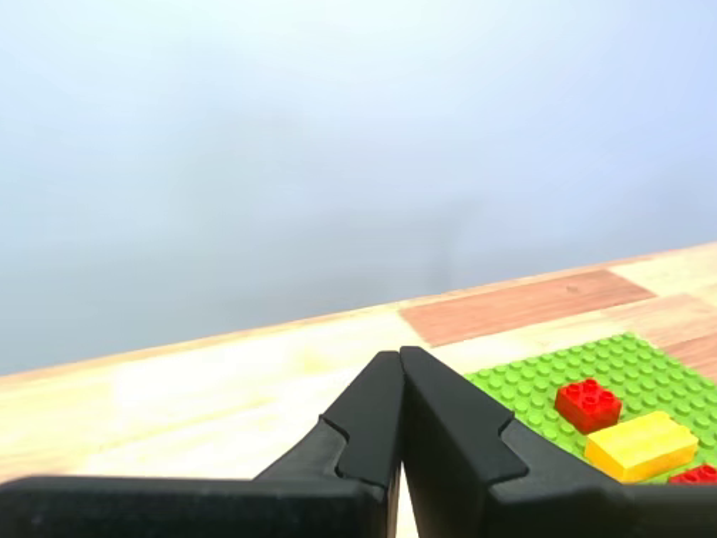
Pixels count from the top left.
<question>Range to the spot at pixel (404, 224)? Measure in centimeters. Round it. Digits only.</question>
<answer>113</answer>
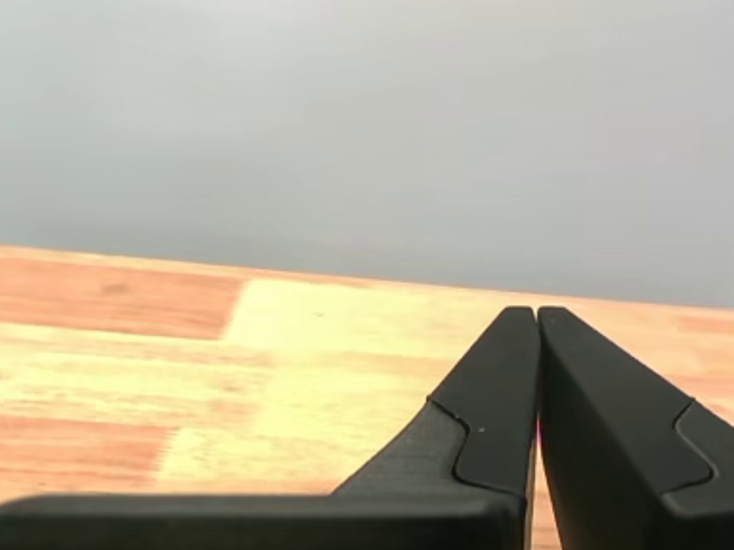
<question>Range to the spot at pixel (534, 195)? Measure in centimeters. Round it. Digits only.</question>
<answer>101</answer>
